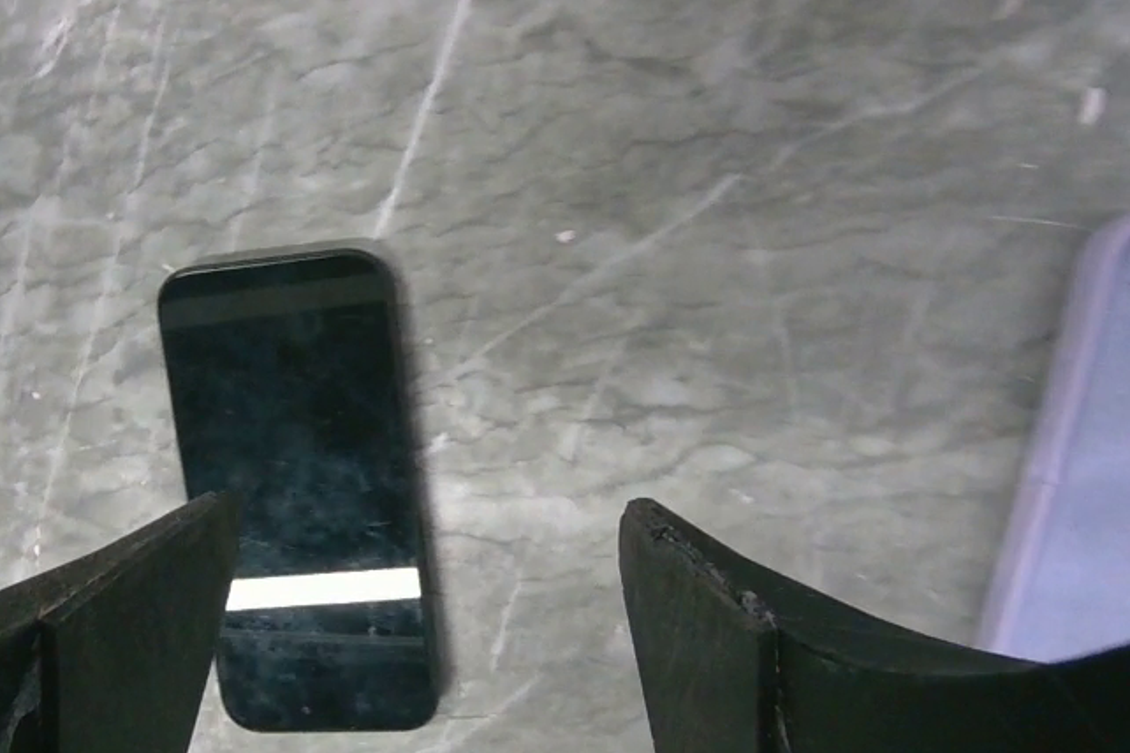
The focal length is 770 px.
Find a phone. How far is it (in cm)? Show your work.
Position in the image: (280, 329)
Opposite edges: (271, 253), (332, 729)
Size in pixels = √((332 - 271)² + (729 - 253)²) = 480 px
True size ≈ 14.7 cm
Distance = focal length · true size / size in pixels = 770 · 14.7 / 480 = 23.6 cm
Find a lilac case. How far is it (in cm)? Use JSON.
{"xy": [1088, 593], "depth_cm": 20.5}
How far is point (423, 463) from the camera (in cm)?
22.8
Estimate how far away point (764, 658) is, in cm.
7.9
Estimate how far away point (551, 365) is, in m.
0.216
